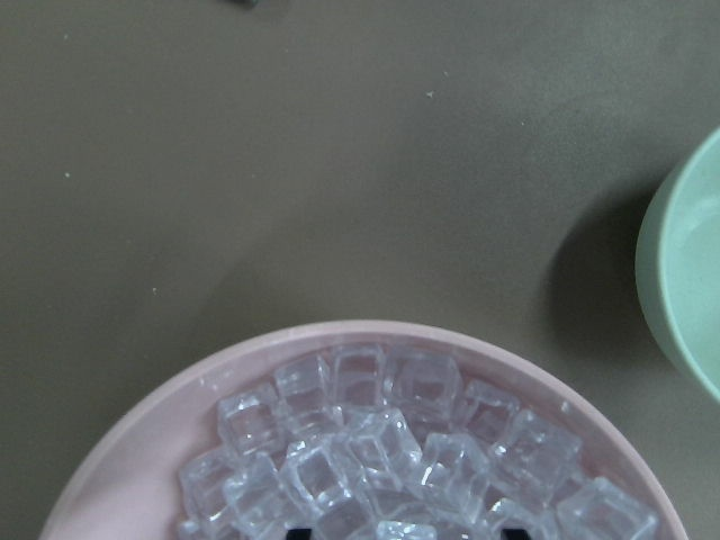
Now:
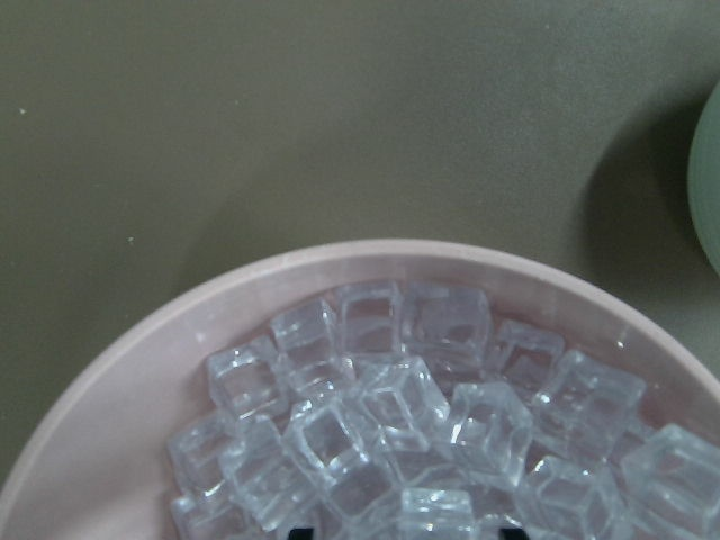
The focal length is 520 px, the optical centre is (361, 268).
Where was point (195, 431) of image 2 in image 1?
[203, 463]
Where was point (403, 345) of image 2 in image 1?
[384, 399]
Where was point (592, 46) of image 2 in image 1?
[560, 141]
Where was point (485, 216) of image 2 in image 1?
[463, 283]
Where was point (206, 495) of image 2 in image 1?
[210, 519]
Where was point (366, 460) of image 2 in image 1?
[349, 495]
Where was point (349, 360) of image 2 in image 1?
[339, 408]
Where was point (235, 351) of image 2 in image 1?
[242, 395]
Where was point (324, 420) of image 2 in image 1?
[315, 459]
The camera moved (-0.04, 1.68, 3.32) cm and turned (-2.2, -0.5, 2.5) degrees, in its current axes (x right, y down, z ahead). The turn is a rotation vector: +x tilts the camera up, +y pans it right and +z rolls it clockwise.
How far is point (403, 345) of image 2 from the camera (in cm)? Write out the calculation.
In image 1: (384, 399)
Lens distortion: small
Corrected for the turn = (384, 399) rotated by (2.2, 0.5, -2.5) degrees = (394, 377)
Shift in y = 377 - 345 = 32 px
Pixels from centre = 377 - 268 = 109 px
Depth = (focal length · move down - pixels from centre · move ahead) / shift = (520 · 1.68 - 109 · 3.32) / 32 = (873.6 - 361.88) / 32 = 511.72 / 32 = 16.0 cm
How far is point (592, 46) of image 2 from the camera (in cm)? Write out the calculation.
In image 1: (560, 141)
Lens distortion: small
Corrected for the turn = (560, 141) rotated by (2.2, 0.5, -2.5) degrees = (561, 110)
Shift in y = 110 - 46 = 64 px
Pixels from centre = 110 - 268 = -158 px
Depth = (focal length · move down - pixels from centre · move ahead) / shift = (520 · 1.68 - (-158) · 3.32) / 64 = (873.6 - (-524.56)) / 64 = 1398.16 / 64 = 21.8 cm
